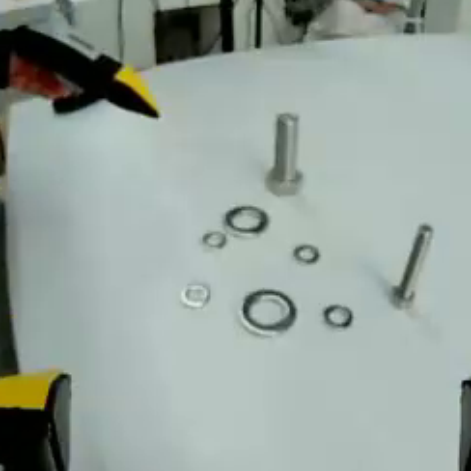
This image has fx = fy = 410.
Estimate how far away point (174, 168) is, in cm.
38.3
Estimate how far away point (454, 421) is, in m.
0.18
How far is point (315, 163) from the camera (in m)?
0.39
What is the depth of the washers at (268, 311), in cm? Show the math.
Real size ≈ 3.3 cm
Edges: (241, 308), (295, 315)
Size in pixels = √((295 − 241)² + (315 − 308)²) = 54 px
Distance from the camera = focal length × real size / size in pixels = 410 × 3.3 / 54 = 25.1 cm
